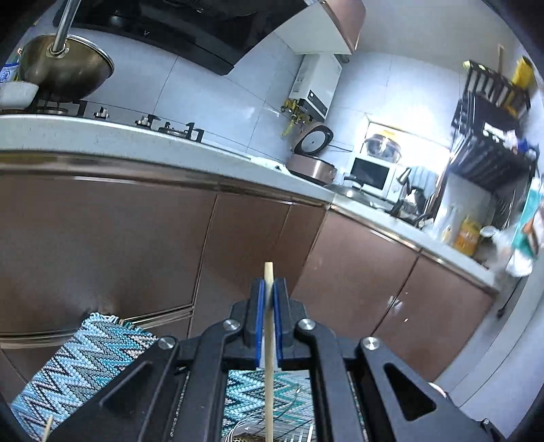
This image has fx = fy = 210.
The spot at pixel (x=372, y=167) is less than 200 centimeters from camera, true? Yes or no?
yes
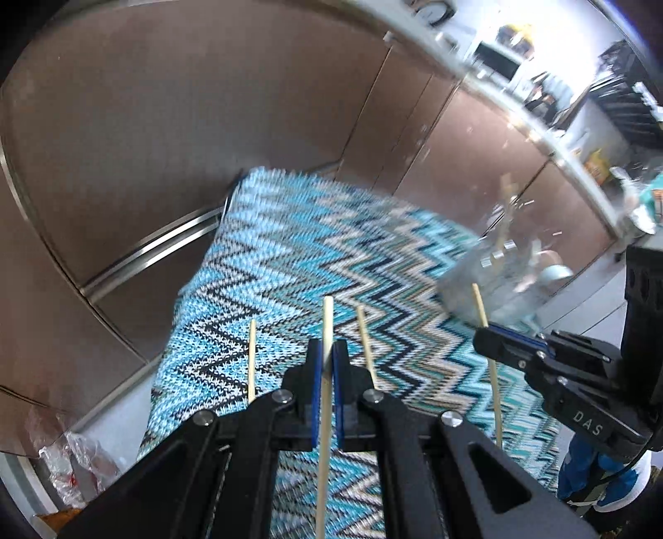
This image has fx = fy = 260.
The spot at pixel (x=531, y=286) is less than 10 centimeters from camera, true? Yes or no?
no
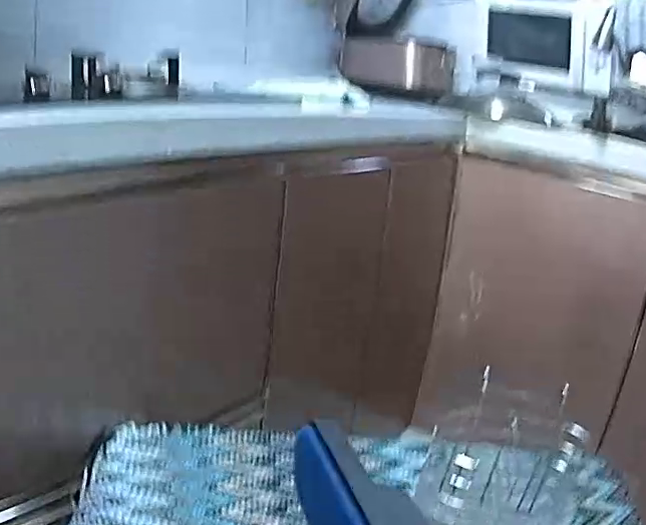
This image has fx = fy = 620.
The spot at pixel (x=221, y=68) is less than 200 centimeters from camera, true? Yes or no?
yes
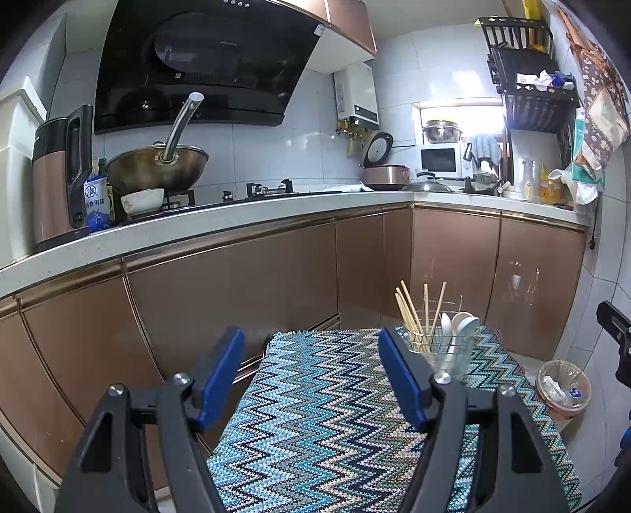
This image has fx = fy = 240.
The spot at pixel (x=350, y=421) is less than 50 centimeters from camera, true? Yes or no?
yes
